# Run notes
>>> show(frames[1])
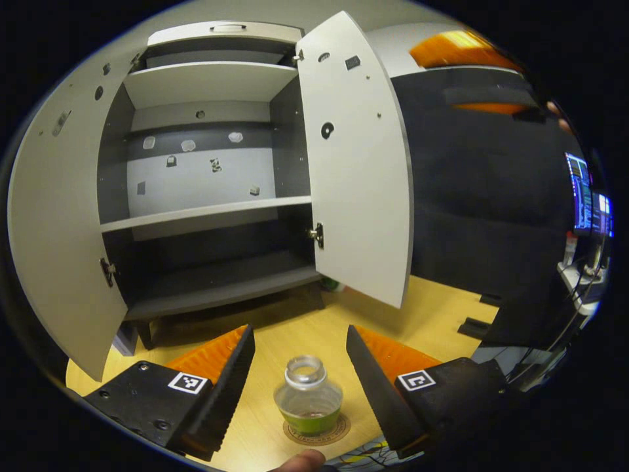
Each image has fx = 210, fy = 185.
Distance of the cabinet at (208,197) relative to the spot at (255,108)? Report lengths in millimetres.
406
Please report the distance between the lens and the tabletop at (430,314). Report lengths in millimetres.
459
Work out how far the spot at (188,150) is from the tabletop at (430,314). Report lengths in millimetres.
877
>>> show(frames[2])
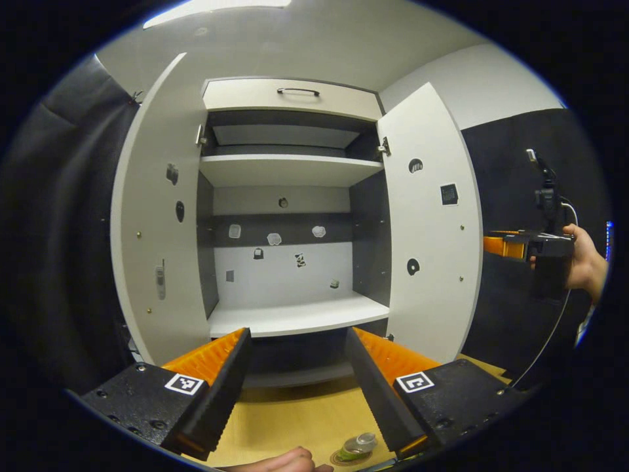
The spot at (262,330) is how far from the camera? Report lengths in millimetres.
416
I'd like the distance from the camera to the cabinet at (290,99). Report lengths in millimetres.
427
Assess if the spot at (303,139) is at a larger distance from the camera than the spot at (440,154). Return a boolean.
True
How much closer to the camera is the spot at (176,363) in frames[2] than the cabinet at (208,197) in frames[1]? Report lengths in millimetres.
497
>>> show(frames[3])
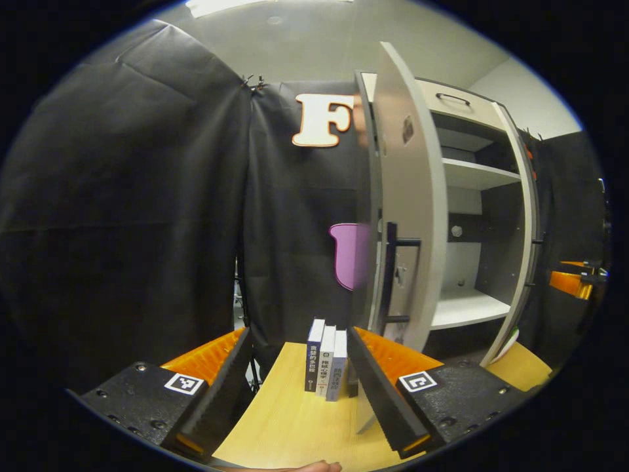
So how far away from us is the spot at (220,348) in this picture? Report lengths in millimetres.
104
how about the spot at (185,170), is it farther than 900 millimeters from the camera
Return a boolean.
False
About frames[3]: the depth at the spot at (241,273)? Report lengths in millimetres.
745
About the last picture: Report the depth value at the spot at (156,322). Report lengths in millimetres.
321
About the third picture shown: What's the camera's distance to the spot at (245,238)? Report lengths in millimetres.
728
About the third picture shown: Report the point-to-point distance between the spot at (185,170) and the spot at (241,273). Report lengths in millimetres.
479
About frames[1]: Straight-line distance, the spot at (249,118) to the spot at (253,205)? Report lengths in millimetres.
456
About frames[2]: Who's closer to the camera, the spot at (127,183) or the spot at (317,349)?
spot at (127,183)
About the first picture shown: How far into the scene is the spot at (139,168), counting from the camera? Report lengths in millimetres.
432
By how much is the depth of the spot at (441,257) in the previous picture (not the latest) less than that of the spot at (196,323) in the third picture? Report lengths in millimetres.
103
